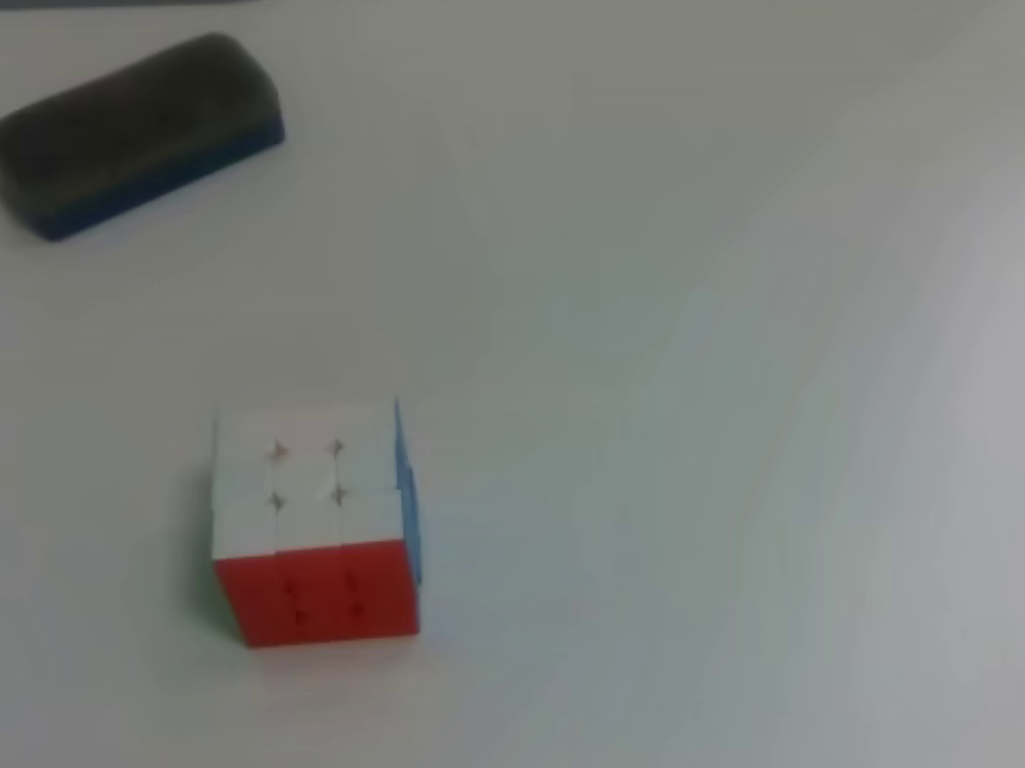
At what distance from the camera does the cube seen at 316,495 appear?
0.378m

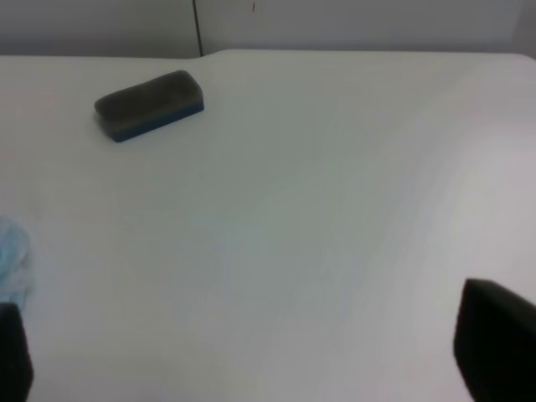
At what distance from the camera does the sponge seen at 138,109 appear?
0.542m

